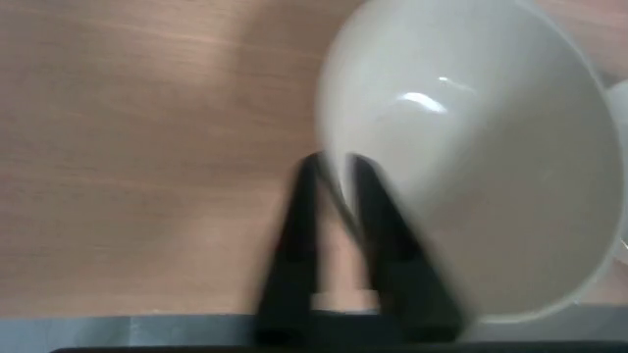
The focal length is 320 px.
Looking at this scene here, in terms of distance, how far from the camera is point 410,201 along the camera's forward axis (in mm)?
170

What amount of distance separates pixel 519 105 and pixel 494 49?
3.5cm

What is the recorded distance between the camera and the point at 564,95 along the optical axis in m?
0.155

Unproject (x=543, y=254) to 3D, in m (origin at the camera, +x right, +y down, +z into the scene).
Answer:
(0.112, 0.036, 0.153)

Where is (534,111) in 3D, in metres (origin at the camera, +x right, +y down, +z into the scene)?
(0.115, -0.036, 0.164)

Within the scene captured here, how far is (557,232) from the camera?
0.514 ft

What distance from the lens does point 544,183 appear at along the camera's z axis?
166 mm

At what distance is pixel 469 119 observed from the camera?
0.565 feet

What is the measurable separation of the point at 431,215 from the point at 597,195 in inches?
3.07

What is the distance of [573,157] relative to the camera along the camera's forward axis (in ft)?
0.522

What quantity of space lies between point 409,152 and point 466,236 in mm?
53

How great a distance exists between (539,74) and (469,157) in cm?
5.1

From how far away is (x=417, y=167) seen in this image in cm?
17.1

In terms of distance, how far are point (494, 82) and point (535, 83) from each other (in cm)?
1.9

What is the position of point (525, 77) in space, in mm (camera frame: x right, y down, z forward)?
(106, -51, 157)

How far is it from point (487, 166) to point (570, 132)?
41 mm

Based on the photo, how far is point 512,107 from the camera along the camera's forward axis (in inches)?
6.56

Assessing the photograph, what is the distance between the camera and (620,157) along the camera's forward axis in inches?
5.77
